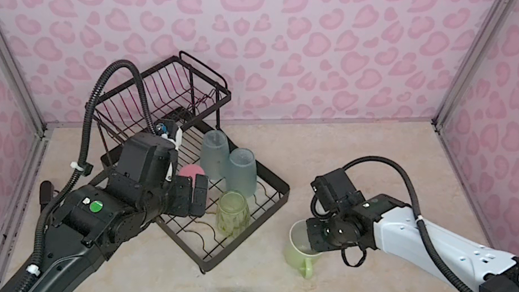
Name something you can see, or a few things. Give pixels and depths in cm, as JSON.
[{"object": "green transparent cup", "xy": [233, 210], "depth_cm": 91.9}]
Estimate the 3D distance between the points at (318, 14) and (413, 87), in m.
0.378
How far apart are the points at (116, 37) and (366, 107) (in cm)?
72.5
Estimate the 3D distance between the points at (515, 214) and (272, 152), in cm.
59.3
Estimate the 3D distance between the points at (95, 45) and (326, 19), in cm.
57.5
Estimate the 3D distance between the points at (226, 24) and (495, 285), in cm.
78.9
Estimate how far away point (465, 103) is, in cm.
116.7
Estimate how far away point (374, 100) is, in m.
1.214
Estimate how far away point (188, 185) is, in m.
0.647
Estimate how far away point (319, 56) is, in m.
1.102
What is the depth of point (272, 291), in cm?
91.4
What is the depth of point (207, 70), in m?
0.979
